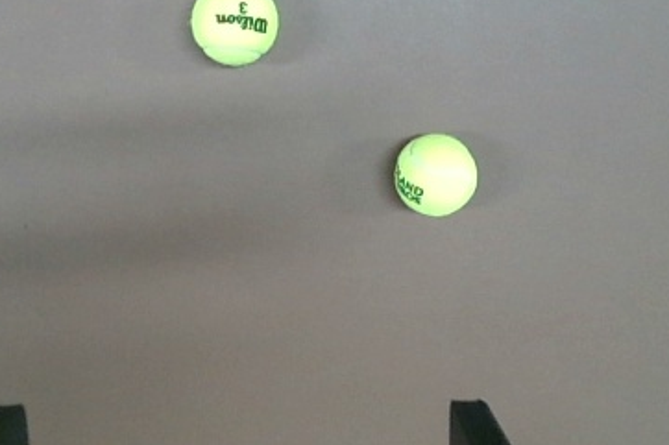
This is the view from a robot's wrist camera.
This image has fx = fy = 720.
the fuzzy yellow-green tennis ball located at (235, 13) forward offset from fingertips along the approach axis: 39 cm.
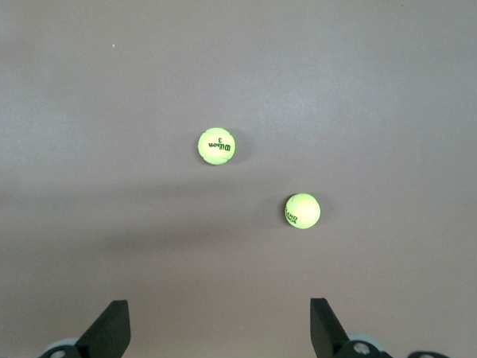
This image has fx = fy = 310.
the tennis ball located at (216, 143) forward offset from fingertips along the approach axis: 40 cm.
